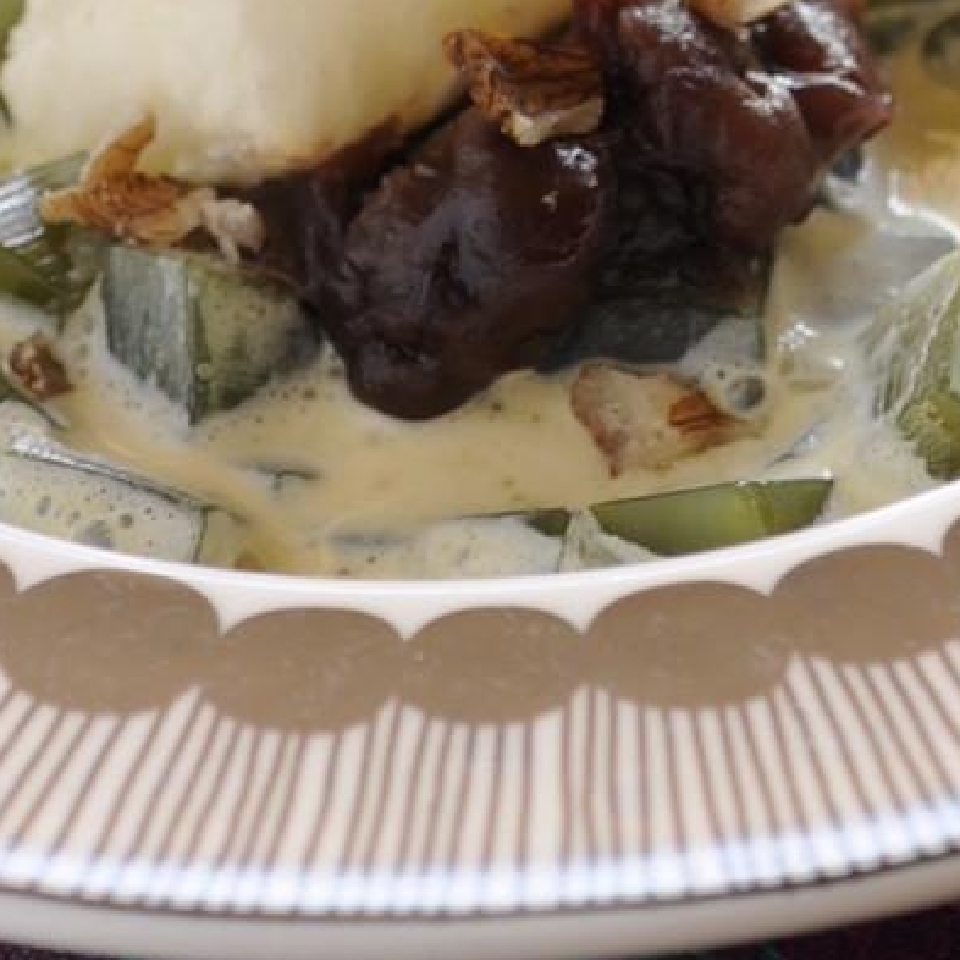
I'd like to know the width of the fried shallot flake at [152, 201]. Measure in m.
Roughly 0.010 meters
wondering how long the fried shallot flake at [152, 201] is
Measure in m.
Roughly 0.019 meters
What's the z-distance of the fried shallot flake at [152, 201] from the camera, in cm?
Roughly 51.3 centimeters
